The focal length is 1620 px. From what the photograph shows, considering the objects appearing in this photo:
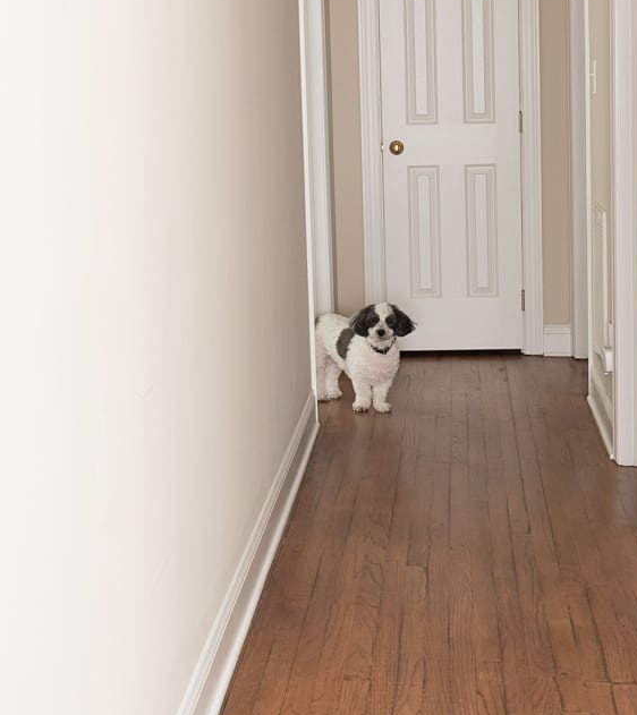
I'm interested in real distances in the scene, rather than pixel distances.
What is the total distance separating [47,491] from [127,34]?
0.94m

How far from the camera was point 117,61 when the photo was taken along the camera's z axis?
2640mm

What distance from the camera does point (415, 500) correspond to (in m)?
5.04

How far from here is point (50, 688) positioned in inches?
82.6

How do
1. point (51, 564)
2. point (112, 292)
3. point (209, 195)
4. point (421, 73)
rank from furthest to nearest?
point (421, 73)
point (209, 195)
point (112, 292)
point (51, 564)

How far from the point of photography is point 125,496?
8.55 feet

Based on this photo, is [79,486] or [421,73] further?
[421,73]

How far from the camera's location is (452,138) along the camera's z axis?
7347 millimetres

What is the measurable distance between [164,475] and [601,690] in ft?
3.63

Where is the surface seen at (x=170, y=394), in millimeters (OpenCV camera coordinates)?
(-277, 71, 3057)

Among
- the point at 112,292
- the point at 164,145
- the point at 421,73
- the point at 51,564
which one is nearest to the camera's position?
the point at 51,564

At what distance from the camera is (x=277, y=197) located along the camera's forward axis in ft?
16.4

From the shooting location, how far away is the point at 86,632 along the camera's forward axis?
2305 mm

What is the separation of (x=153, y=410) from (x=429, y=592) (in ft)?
4.81

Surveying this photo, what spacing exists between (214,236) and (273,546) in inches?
44.6

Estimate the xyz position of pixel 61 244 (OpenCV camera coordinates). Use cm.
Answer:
(-35, -15, 222)

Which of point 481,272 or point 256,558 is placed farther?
point 481,272

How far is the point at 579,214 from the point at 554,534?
272 centimetres

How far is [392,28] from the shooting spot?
23.9ft

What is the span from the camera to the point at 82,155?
7.73 ft

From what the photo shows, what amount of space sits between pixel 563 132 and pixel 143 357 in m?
4.79

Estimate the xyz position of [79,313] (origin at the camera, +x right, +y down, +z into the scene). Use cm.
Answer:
(-34, -6, 232)

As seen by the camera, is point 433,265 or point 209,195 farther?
point 433,265
